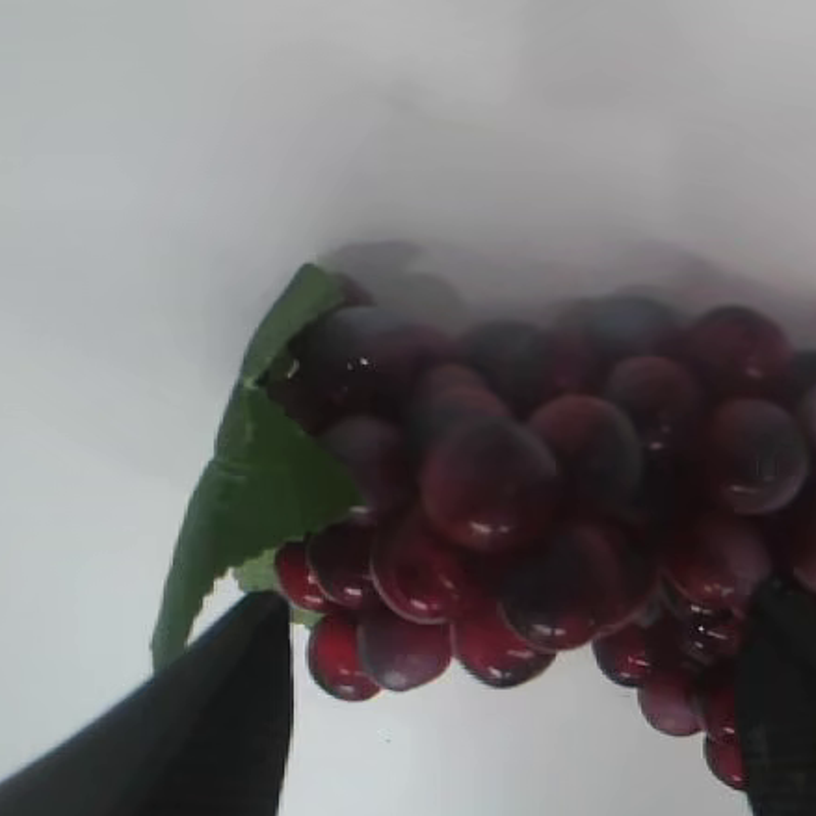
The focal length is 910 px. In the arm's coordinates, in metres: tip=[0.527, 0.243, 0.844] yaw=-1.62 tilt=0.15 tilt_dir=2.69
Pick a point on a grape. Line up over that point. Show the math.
Grape: at (489, 474)
Where the gripper would land: (514, 647)
Offset right in the picture ≈ -0.004 m
Offset up in the picture ≈ 0.023 m
Picture right, in the arm's axes = (cos(yaw), sin(yaw)) = (cos(-1.62), sin(-1.62)) = (-0.049, -0.999)
Picture up, in the arm's axes = (-sin(yaw), cos(yaw)) = (0.999, -0.049)
Move = offset right × picture right + offset up × picture up = -0.004 × (-0.049, -0.999) + 0.023 × (0.999, -0.049) = (0.023, 0.003) m
Target = tip + move = (0.527, 0.243) + (0.023, 0.003) = (0.550, 0.246) m
Distance to move = √(0.023² + 0.003²) = 0.023 m
Lined up already (within 0.02 m)? 0.023 ≥ 0.02, so no
